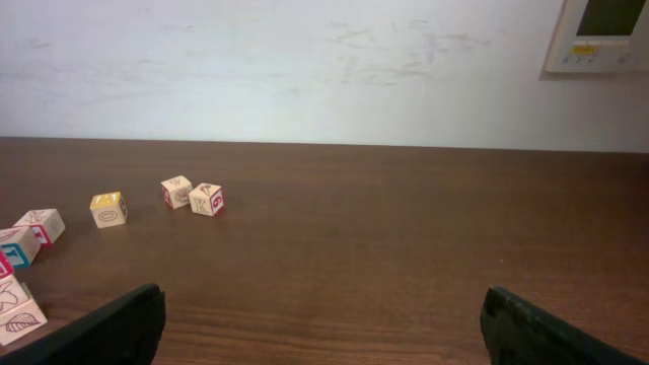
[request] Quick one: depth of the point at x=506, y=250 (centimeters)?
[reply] The point at x=506, y=250 sits about 36.5 cm away.
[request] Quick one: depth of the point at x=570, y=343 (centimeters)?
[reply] It's about 6.3 cm away.
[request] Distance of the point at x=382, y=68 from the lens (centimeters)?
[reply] 56.8 cm or so.
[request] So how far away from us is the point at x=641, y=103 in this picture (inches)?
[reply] Looks like 22.6 in.
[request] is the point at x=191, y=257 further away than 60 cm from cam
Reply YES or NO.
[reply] NO
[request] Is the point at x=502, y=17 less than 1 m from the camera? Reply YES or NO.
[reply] YES
